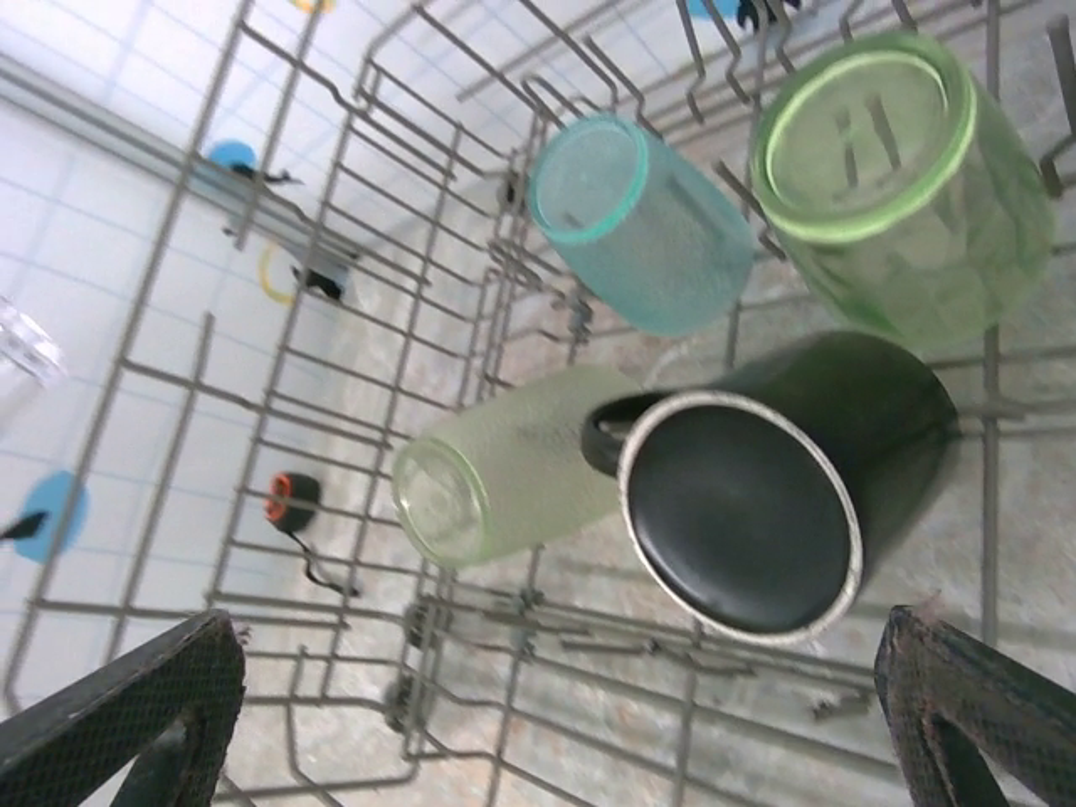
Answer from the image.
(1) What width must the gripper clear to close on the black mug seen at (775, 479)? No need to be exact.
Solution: It's about 8 centimetres across.
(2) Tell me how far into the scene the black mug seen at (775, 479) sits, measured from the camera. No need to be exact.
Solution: 18 centimetres from the camera.
